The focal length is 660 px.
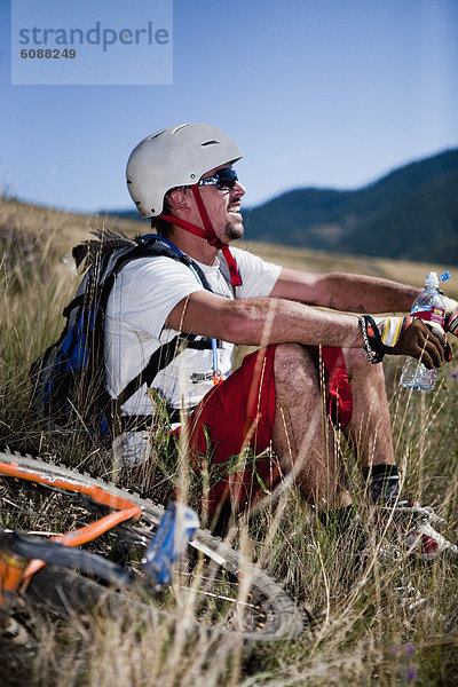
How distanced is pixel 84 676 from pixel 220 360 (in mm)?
2207

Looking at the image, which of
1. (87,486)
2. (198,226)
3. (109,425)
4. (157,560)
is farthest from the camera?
(198,226)

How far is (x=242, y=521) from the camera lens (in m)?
3.19

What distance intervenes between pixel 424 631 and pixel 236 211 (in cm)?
272

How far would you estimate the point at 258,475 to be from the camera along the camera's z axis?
3252mm

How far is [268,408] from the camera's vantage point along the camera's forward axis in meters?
3.34

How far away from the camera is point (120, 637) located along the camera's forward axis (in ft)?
6.72

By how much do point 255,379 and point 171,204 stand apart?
5.14ft

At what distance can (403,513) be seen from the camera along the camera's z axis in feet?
10.9

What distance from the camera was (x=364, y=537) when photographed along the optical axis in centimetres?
308

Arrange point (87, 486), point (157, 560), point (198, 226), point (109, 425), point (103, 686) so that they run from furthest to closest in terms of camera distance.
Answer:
point (198, 226) > point (109, 425) > point (87, 486) > point (157, 560) > point (103, 686)

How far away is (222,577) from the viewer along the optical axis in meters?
2.75

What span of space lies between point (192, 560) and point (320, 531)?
0.59 m

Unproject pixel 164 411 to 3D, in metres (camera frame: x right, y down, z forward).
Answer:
(-0.33, 0.35, 3.35)

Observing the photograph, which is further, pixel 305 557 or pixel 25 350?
pixel 25 350

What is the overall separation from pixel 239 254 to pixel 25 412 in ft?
5.97

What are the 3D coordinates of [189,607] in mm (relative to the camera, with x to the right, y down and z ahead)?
(-124, 828, 2068)

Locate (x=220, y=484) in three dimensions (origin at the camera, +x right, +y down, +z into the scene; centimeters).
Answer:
(-4, 73, 341)

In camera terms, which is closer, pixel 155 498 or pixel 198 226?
pixel 155 498

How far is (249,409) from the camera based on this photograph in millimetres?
3314

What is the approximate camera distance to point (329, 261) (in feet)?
172

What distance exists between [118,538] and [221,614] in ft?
1.71

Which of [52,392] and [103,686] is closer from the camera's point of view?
[103,686]
